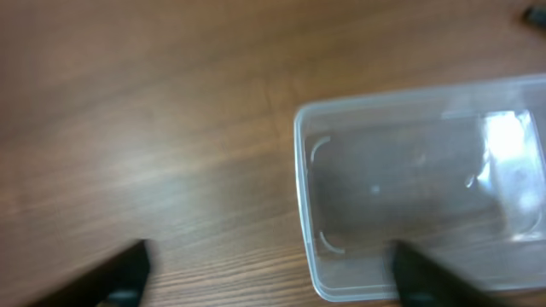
fingertip-to-container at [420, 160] distance: 31.6 cm
